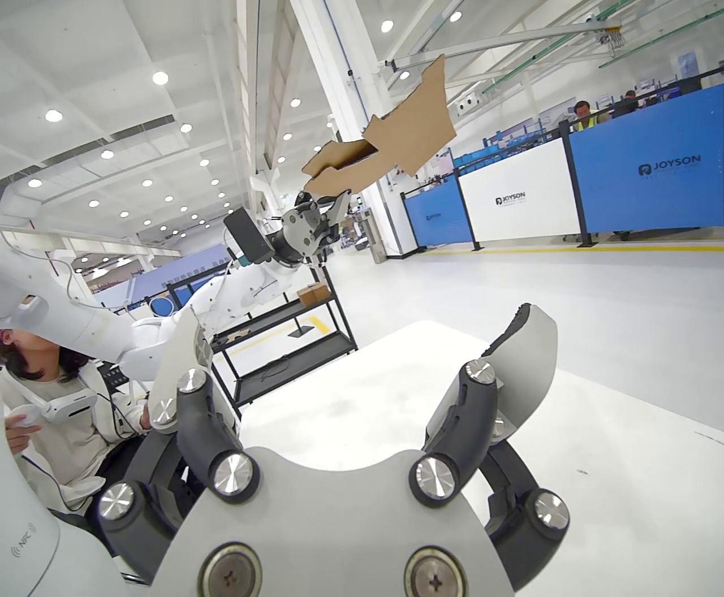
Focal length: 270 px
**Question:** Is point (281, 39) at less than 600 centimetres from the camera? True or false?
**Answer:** True.

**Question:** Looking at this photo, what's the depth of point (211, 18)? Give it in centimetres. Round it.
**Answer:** 281 centimetres.

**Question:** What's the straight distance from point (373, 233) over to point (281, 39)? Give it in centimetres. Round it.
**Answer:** 300 centimetres.

